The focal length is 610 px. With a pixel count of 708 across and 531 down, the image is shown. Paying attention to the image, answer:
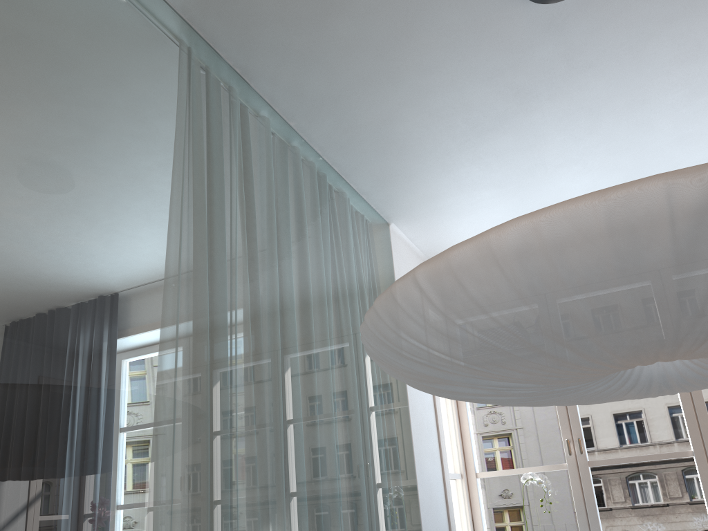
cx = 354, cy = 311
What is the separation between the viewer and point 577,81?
2.49 meters

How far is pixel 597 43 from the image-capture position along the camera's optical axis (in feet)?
7.53

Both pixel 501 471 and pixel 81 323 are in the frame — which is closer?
pixel 81 323

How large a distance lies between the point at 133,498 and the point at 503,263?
991 millimetres

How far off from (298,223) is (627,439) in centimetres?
5872

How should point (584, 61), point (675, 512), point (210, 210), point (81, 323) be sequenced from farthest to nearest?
point (675, 512) > point (584, 61) > point (210, 210) > point (81, 323)

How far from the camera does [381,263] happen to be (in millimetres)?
3316

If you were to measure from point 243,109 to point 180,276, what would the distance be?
851mm

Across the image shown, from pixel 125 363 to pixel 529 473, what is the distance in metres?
2.82

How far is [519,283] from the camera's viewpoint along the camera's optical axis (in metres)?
1.07

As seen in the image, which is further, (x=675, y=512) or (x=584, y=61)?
(x=675, y=512)

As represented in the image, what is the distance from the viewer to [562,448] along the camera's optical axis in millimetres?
56771

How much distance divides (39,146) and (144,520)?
0.89 meters

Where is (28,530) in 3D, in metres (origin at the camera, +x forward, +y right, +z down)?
(1.16, -0.62, 0.42)

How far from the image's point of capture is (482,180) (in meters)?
3.20

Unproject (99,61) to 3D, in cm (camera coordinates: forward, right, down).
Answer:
(161, -67, -66)

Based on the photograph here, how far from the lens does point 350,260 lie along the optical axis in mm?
2928

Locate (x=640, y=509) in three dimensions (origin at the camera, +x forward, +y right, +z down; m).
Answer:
(52.49, 24.60, 16.98)

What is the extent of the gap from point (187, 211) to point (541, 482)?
274 centimetres

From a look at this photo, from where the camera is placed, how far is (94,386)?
1376 millimetres

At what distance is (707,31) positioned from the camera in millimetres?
2279

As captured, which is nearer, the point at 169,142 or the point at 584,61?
the point at 169,142

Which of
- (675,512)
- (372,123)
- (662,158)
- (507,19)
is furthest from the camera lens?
(675,512)
